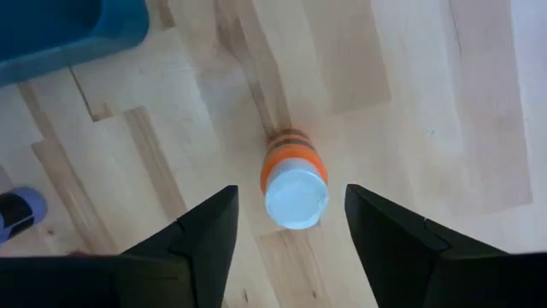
what move, relative to the hand itself, reaches the orange bottle at (293, 179)
(Unit: centimetres)
0.1 centimetres left, 0.5 centimetres up, 0.9 centimetres forward

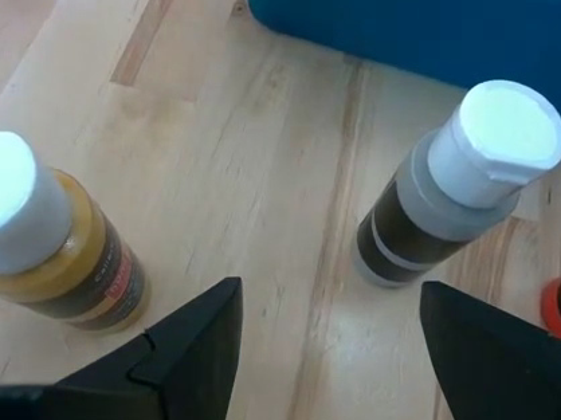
what move, relative to the hand itself, reaches the mustard bottle at (15, 232)
1) 6.6 centimetres left, 2.4 centimetres down, 1.7 centimetres back 2) 6.6 centimetres right, 2.4 centimetres up, 1.7 centimetres back 3) 6.6 centimetres right, 2.4 centimetres down, 1.7 centimetres back 4) 6.6 centimetres left, 2.4 centimetres up, 1.7 centimetres back
4

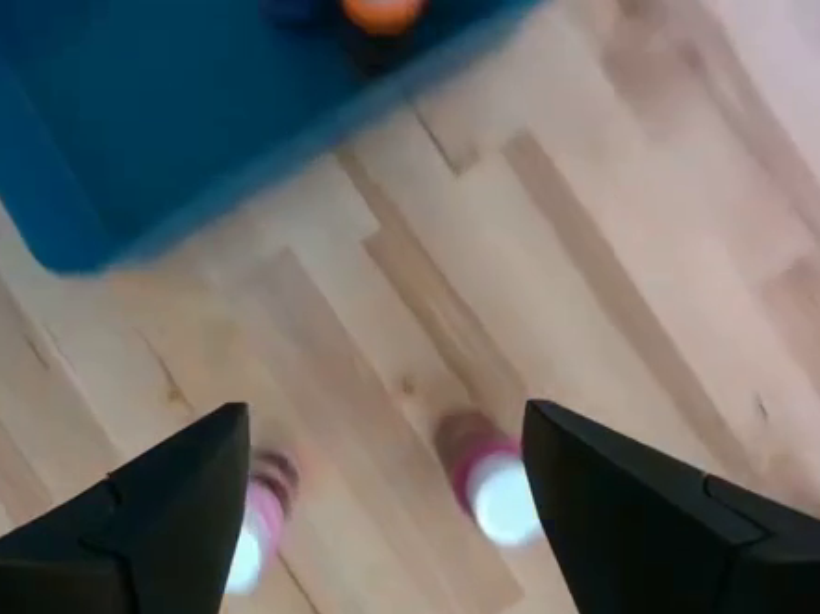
what move, relative to the hand itself, reaches the dark red bottle at (498, 492)
1) 4.3 centimetres left, 6.9 centimetres up, 7.8 centimetres forward 2) 4.3 centimetres right, 6.9 centimetres up, 7.8 centimetres forward 3) 4.3 centimetres left, 6.9 centimetres down, 7.8 centimetres forward 4) 4.3 centimetres right, 6.9 centimetres down, 7.8 centimetres forward
4

